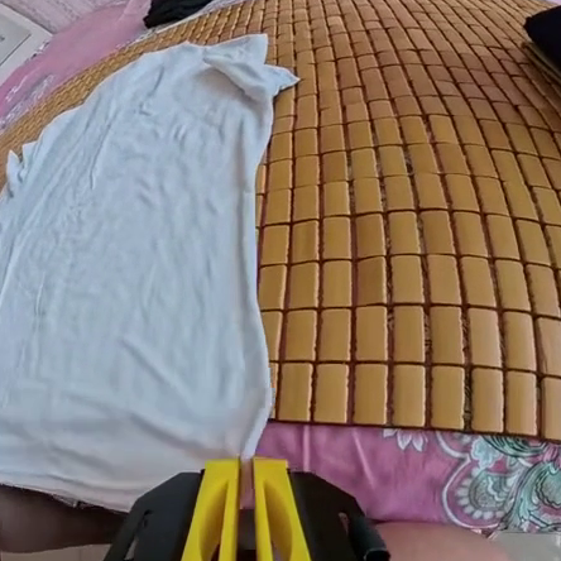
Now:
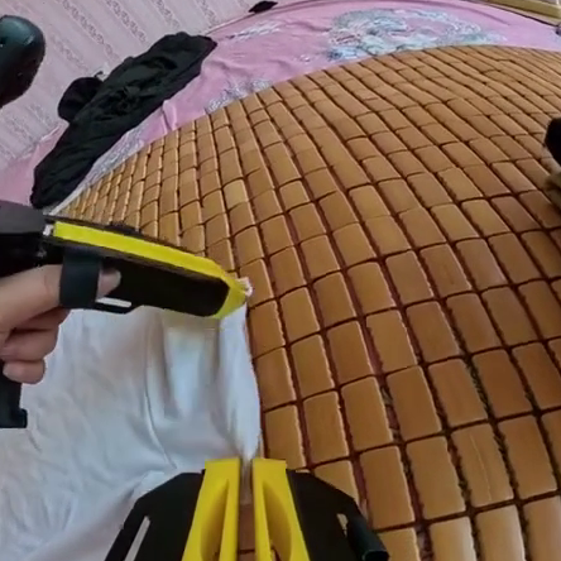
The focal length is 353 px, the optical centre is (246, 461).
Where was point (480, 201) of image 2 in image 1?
[480, 45]
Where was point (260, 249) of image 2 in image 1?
[347, 40]
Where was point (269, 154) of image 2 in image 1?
[358, 8]
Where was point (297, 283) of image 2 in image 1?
[367, 52]
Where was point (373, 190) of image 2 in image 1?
[418, 30]
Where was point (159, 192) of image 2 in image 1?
[276, 15]
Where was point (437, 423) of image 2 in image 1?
[434, 94]
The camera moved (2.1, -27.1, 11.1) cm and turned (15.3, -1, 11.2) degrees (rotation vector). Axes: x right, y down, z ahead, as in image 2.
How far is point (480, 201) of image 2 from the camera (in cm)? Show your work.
Match in image 1: (480, 45)
Lens distortion: too large to triangulate
Estimated depth ≈ 16.1 cm
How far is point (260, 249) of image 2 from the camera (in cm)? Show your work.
Match in image 1: (347, 40)
Lens distortion: too large to triangulate
Estimated depth ≈ 22.1 cm
